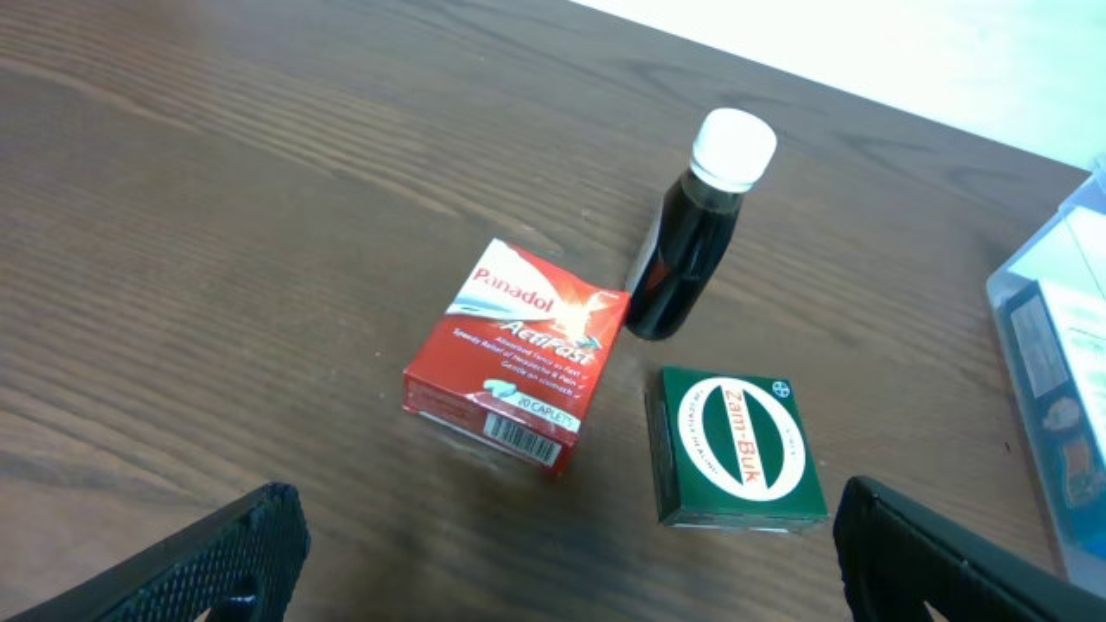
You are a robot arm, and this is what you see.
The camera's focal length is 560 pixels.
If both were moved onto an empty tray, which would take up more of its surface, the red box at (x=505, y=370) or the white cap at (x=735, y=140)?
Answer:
the red box
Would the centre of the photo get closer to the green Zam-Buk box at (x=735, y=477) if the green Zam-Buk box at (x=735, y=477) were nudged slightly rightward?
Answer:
no
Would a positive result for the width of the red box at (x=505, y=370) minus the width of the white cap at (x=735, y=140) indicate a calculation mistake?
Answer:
no
